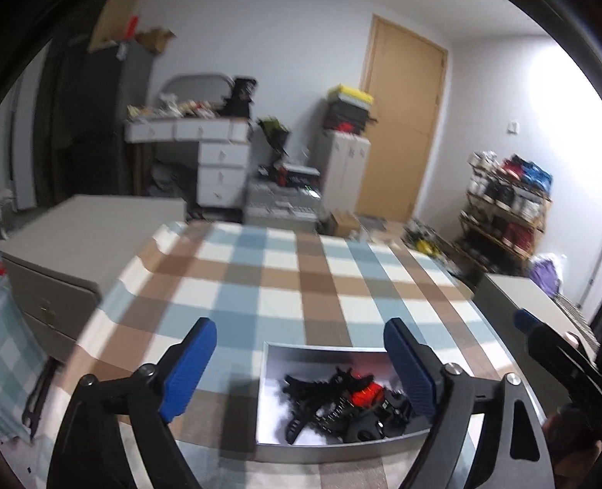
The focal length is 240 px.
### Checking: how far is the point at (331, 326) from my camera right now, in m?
0.315 meters

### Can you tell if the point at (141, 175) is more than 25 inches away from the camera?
Yep

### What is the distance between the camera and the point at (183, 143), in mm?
1695 millimeters

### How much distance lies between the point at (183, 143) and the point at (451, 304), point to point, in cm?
207.5 centimeters

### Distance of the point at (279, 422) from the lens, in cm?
17.5 centimeters

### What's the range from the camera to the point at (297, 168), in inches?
54.1 inches

